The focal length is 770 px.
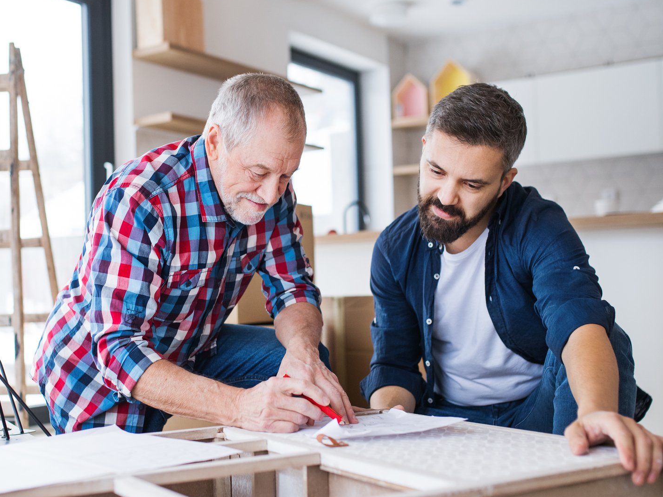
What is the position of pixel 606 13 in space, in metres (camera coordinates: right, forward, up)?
(1.82, 5.30, 1.56)

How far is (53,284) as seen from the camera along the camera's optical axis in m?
2.36

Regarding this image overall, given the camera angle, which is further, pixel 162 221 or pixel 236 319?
pixel 236 319

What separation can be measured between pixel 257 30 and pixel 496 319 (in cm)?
309

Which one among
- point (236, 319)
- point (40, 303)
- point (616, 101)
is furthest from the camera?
point (616, 101)

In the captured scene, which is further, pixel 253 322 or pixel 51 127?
pixel 51 127

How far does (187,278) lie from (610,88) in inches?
167

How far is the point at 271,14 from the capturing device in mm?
4342

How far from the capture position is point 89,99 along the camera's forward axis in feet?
11.0

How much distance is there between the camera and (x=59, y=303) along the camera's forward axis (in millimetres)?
1514

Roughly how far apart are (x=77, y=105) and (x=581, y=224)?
7.06 ft

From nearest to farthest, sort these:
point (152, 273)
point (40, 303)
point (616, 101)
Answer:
point (152, 273) < point (40, 303) < point (616, 101)

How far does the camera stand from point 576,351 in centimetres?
115

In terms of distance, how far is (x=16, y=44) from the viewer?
121 inches

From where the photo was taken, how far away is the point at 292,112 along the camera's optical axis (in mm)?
1344

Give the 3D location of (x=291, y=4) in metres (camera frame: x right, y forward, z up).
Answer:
(-0.24, 4.57, 1.44)

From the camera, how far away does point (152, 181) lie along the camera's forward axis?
1.38 m

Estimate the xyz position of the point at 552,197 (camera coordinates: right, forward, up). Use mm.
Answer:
(1512, 5423, 349)

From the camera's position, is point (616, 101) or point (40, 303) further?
point (616, 101)

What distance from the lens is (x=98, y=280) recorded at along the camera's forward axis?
1.29 meters

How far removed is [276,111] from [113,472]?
738mm

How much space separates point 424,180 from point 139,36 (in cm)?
231

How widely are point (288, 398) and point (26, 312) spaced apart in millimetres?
2326
